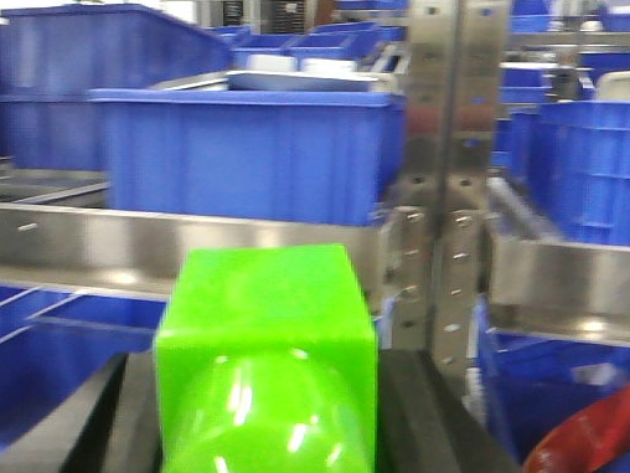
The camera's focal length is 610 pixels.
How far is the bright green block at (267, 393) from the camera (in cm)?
8.9
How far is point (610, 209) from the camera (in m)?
0.701
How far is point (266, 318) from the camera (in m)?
0.091
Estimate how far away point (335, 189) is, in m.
0.719
